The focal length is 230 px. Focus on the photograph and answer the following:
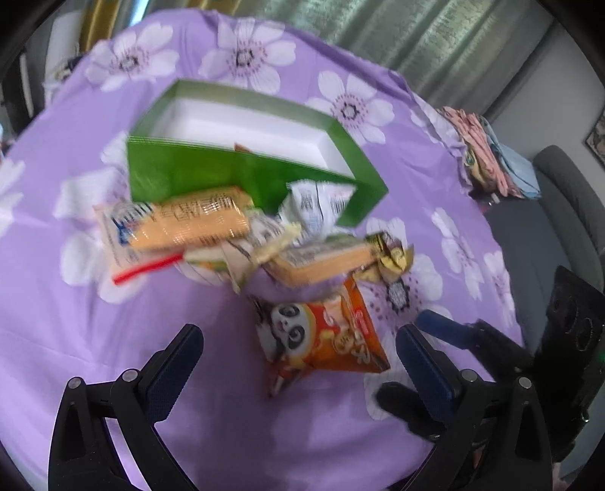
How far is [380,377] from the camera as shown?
0.615 feet

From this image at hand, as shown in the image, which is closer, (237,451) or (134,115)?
(237,451)

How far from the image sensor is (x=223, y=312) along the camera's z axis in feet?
0.550

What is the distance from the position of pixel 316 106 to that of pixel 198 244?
0.494 metres

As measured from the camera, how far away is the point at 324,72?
0.437m

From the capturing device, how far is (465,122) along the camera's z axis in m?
0.570

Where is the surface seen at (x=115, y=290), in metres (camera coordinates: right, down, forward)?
(-0.138, 0.024, 0.132)

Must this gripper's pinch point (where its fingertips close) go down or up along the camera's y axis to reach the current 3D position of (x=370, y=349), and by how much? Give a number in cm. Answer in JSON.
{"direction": "down", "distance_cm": 2.8}

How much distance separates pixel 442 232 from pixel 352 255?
34.5cm

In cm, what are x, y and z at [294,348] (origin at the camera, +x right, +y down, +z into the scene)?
(-0.4, 5.4, 13.3)

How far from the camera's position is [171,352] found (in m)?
0.077

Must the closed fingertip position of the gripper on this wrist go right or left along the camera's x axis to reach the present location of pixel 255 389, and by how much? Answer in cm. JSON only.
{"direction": "left", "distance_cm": 3.1}

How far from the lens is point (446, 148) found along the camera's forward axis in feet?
1.802

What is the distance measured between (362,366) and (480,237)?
73.6 cm

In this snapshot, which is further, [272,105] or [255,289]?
[272,105]

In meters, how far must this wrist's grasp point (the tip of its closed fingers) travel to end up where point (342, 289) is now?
0.053

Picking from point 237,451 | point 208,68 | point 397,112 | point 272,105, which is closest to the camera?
point 237,451

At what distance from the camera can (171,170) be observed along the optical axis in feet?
0.533

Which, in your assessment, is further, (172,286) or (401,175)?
(401,175)

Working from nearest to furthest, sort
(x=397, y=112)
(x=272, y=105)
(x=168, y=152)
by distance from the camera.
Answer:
(x=168, y=152)
(x=272, y=105)
(x=397, y=112)

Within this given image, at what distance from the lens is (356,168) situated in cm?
29.9

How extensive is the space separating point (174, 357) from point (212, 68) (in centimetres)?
58.4

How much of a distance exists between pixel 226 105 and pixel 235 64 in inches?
9.34

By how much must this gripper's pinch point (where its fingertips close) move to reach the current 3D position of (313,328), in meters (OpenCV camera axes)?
(0.008, 0.009, 0.008)

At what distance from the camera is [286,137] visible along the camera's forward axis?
36.0 centimetres

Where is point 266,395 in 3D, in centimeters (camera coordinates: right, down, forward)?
(-2.4, 9.8, 14.4)

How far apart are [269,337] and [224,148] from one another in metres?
0.145
